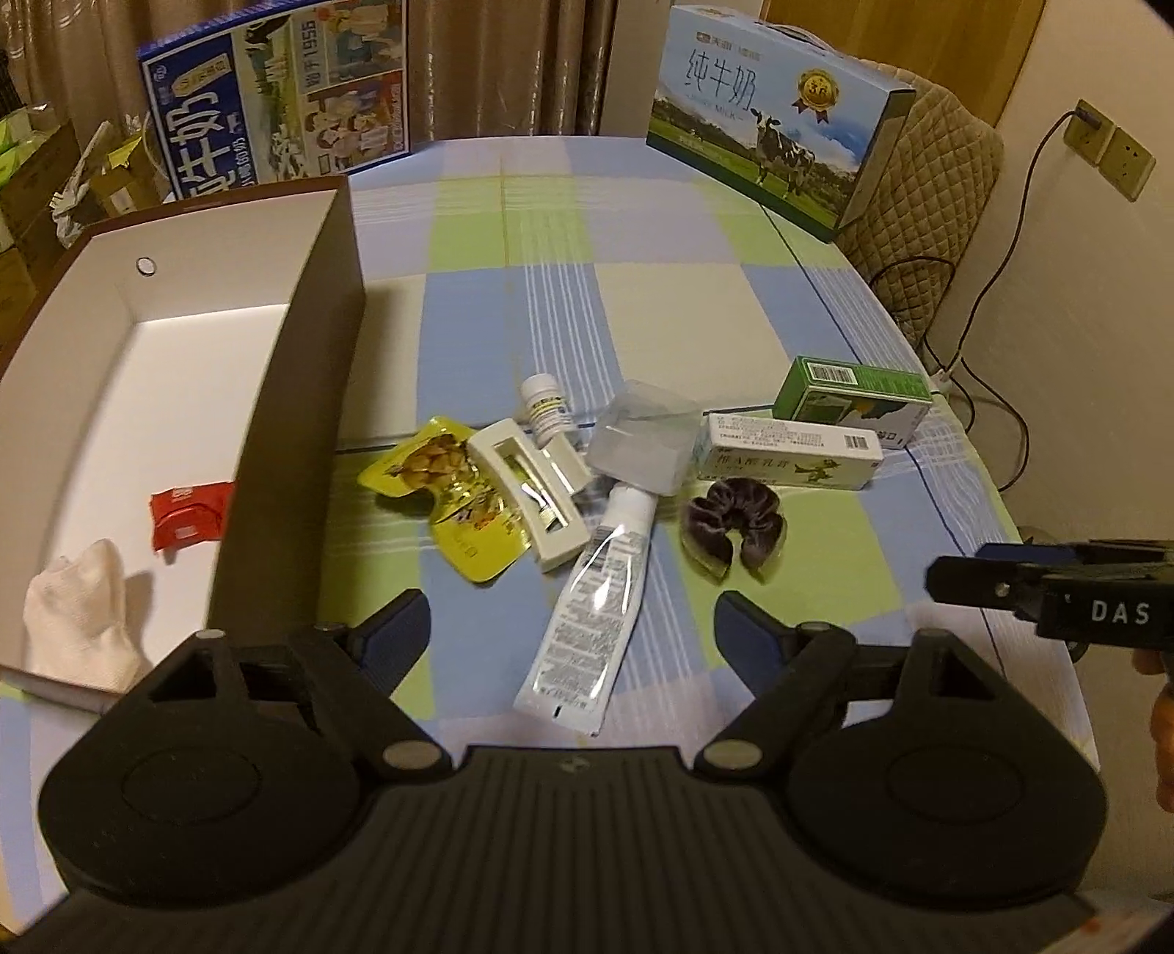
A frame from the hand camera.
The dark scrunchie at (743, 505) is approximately five centimetres in width.
